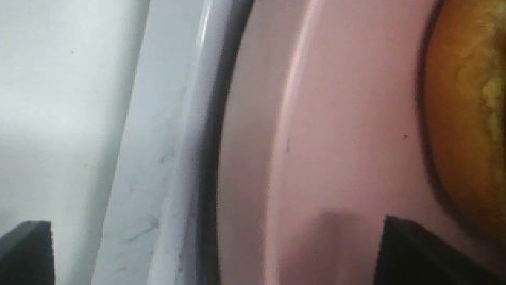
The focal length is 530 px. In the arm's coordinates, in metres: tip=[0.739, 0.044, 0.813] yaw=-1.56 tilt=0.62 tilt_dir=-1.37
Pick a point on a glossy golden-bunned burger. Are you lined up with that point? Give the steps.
Glossy golden-bunned burger: pixel (492, 89)
Where the gripper would land if lowered straight down: (93, 172)
Error right in the image ≈ 0.088 m
Error up in the image ≈ 0.031 m
Image right, in the arm's axes = (cos(yaw), sin(yaw)) = (cos(-1.56), sin(-1.56)) = (0.011, -1.000)
Image up, in the arm's axes = (-sin(yaw), cos(yaw)) = (1.000, 0.011)
Move = error right * image right + error up * image up = 0.088 * (0.011, -1.000) + 0.031 * (1.000, 0.011) = (0.032, -0.088) m
Target = tip + move = (0.739, 0.044) + (0.032, -0.088) = (0.771, -0.044) m
Length of the move = sqrt(0.032^2 + (-0.088)^2) = 0.094 m
Lined up (within 0.02 m)? 0.094 >= 0.02, so no
